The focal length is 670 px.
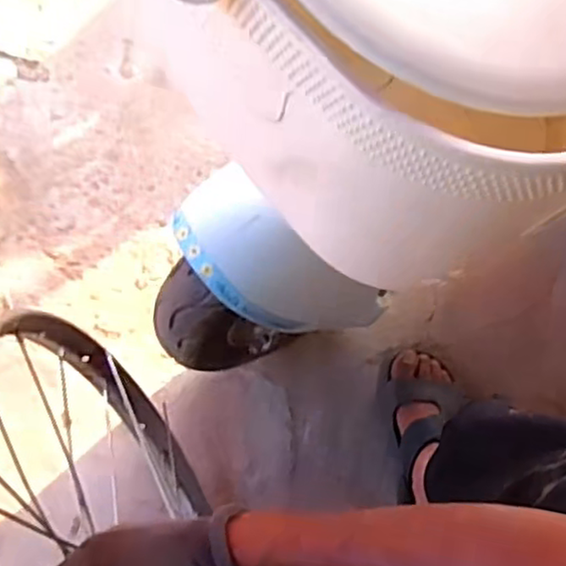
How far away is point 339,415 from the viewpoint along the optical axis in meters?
0.893

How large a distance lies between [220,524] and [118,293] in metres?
0.642

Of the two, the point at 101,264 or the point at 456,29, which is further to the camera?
the point at 101,264

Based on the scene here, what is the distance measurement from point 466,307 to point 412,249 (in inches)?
24.92

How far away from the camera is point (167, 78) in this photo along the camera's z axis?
113.0 cm

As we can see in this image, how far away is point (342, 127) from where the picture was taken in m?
0.262

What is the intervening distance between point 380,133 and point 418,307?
0.702 m

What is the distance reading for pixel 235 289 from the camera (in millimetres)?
615

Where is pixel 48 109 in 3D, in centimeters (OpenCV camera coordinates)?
(-33.5, -24.4, 112.5)

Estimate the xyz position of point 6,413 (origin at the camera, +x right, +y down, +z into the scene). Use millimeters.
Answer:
(-332, 167, 873)

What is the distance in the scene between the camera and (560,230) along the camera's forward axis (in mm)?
939

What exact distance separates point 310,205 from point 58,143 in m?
0.837

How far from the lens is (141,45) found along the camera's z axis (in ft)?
3.774

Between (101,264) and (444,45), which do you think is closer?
(444,45)

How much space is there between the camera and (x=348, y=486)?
2.796 ft

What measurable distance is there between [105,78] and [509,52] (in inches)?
38.79

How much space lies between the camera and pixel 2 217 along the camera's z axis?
3.454 feet

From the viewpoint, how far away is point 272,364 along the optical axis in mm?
934

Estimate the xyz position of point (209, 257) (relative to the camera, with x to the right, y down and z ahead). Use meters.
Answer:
(-0.060, -0.018, 0.618)

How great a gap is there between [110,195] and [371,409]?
49.2 centimetres
